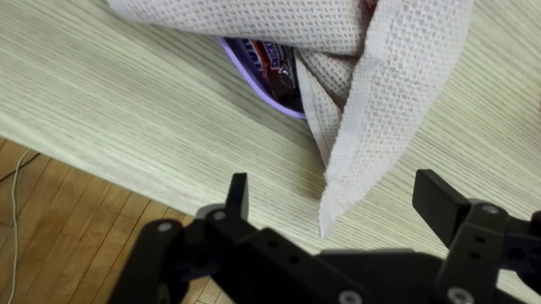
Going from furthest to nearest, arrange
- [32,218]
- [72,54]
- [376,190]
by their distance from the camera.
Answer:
[32,218], [376,190], [72,54]

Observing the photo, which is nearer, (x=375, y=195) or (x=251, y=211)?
(x=251, y=211)

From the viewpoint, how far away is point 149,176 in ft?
0.765

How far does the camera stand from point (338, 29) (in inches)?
7.40

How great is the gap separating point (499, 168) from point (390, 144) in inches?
6.28

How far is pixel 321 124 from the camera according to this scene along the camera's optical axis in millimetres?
217

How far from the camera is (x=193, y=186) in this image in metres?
0.242

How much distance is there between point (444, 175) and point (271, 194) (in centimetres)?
16.8

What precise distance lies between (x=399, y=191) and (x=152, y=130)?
22.1cm

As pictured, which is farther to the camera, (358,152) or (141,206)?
(141,206)

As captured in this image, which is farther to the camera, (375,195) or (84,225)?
(84,225)

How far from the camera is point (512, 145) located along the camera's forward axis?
0.998ft

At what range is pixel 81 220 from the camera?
2.988ft

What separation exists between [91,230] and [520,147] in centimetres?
103.0

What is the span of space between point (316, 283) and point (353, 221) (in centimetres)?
21.8

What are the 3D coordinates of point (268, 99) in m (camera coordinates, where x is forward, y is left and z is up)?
(0.212, 0.004, 0.033)

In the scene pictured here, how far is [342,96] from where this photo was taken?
0.213m

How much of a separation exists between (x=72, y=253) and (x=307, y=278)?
107.4 centimetres

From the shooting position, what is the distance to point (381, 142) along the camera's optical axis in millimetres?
225

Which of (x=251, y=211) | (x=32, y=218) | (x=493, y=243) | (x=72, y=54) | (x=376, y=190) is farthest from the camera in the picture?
(x=32, y=218)

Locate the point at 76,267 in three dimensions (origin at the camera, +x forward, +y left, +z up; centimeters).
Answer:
(92.8, 59.1, -35.8)

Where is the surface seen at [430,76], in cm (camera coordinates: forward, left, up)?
(21.1, -10.8, 4.9)

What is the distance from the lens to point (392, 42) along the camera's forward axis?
0.637 feet
